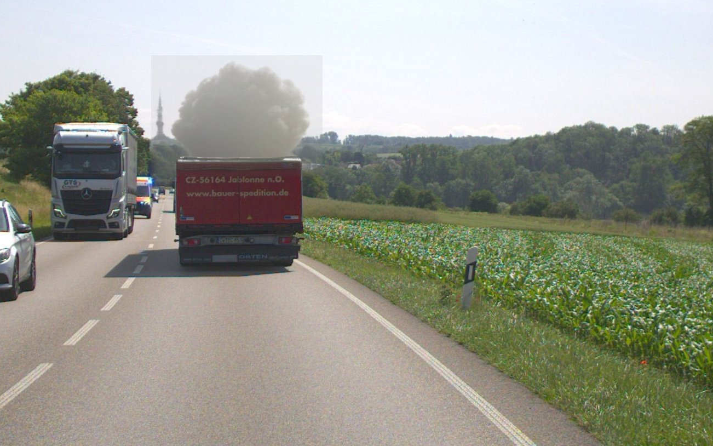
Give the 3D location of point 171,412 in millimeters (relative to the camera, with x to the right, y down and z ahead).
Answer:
(-1302, 1320, 13161)

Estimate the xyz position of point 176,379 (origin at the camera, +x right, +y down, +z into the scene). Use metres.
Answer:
(-1.50, 1.29, 15.54)

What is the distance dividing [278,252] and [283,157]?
1849mm

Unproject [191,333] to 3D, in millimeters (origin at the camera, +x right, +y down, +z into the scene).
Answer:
(-1813, 1205, 20613)

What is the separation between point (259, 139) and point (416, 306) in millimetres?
11527

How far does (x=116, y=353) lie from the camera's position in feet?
59.1

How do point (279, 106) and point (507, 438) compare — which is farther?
point (279, 106)

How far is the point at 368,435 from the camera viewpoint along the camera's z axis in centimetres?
1197

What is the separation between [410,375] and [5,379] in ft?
11.2

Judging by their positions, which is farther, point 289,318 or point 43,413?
point 289,318

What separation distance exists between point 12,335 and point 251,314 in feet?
13.9

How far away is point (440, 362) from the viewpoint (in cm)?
1724

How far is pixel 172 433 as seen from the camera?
12.0 metres

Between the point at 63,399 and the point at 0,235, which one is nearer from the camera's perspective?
the point at 63,399

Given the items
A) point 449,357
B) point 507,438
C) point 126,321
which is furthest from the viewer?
point 126,321

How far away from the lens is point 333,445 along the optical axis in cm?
1152

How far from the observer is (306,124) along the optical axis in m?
36.7

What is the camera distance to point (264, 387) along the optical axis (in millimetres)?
14883

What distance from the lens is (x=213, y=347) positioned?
18.7m

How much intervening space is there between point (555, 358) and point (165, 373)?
3.40 metres

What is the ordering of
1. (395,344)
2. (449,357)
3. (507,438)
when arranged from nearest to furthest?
(507,438)
(449,357)
(395,344)

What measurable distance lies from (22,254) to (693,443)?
18079mm

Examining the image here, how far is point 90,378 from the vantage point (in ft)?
50.7
